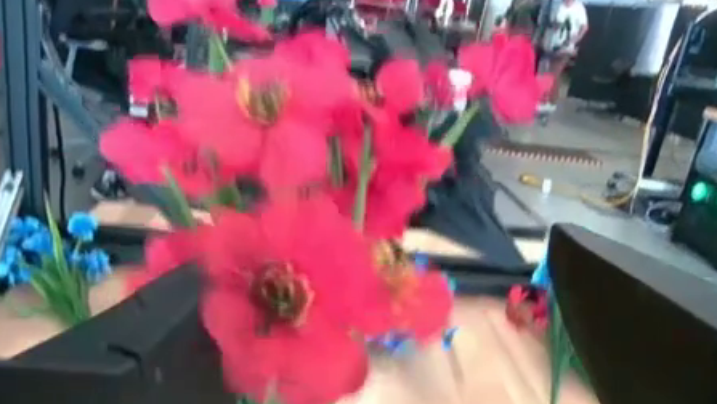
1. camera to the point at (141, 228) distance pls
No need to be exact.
72 centimeters
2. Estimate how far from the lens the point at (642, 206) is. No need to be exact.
388 centimeters
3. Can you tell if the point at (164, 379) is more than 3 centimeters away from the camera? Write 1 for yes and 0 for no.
1
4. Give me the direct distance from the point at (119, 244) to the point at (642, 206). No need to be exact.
401 centimeters
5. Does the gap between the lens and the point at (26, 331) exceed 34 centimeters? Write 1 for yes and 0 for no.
1
